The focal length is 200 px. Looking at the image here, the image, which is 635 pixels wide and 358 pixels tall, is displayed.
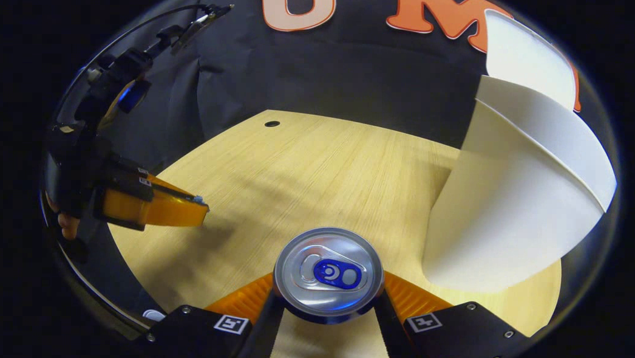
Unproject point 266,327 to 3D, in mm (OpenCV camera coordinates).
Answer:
(-30, 91, 73)

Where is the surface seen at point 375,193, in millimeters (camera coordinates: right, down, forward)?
(100, 28, 323)

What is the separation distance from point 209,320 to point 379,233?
24.5cm

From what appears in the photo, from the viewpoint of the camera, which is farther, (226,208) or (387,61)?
(387,61)

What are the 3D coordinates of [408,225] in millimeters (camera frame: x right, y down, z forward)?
(140, 79, 266)

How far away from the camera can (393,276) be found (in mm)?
121

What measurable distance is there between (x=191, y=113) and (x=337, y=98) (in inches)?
22.09

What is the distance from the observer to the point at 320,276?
107 mm

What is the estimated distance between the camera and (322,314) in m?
0.09

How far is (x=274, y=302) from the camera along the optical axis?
3.88 inches

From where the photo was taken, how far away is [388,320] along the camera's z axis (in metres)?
0.08

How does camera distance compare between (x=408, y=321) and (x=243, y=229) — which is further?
(x=243, y=229)

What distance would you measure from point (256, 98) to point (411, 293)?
2.181 feet

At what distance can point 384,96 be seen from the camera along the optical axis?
19.69 inches

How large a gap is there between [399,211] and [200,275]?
1.047ft

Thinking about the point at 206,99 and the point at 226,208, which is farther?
the point at 206,99

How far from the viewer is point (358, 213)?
28.7cm

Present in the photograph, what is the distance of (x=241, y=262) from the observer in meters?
0.22

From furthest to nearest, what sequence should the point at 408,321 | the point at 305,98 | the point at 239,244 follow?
the point at 305,98 → the point at 239,244 → the point at 408,321

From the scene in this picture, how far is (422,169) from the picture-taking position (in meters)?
0.38

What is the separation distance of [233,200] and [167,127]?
23.54 inches

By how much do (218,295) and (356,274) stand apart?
193mm

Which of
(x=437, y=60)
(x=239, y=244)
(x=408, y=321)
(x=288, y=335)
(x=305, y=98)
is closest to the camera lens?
(x=408, y=321)
